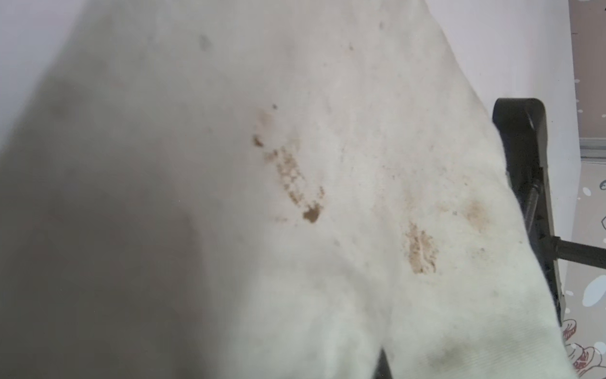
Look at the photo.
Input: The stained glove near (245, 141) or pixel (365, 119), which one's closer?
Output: the stained glove near (245, 141)
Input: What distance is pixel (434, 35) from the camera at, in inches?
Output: approx. 5 in
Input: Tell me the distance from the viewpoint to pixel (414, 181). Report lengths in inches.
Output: approx. 5 in
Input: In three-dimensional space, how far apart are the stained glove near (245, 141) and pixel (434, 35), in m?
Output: approx. 0.09 m
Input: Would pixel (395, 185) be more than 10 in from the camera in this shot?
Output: no
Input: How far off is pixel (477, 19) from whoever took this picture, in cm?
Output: approx. 16 cm
